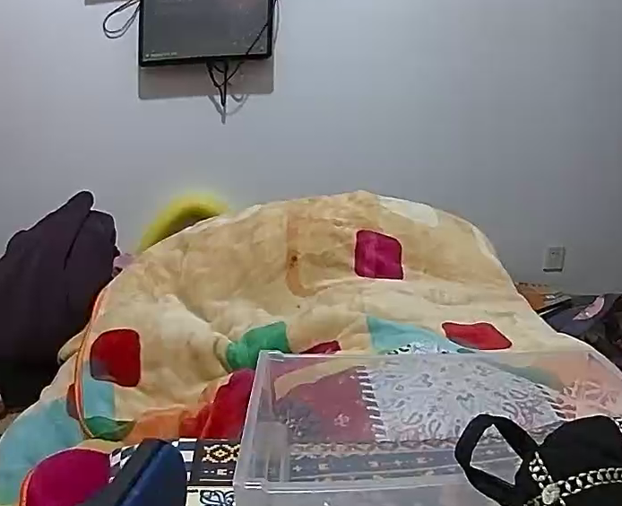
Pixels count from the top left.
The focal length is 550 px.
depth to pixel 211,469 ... 0.36 meters.
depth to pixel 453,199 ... 1.80 meters.
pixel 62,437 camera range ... 0.61 meters.
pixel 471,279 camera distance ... 0.93 meters.
